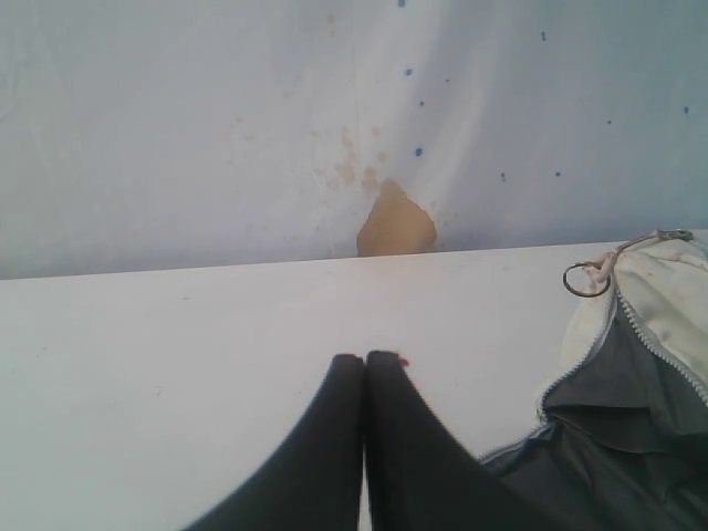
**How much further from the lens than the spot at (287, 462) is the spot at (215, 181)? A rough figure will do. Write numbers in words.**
Six hundred ninety-seven millimetres.

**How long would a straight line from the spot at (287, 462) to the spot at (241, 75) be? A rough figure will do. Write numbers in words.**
Six hundred eighty-eight millimetres.

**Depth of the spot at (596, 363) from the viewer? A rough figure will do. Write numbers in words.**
Three hundred ninety-one millimetres.

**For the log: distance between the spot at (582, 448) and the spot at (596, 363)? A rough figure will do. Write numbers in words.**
Fifty-nine millimetres.

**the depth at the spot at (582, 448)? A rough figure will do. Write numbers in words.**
Three hundred seventy-eight millimetres.

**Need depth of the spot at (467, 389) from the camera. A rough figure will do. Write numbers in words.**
Four hundred seventy-nine millimetres.

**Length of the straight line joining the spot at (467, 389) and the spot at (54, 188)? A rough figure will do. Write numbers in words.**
Six hundred thirty-three millimetres.

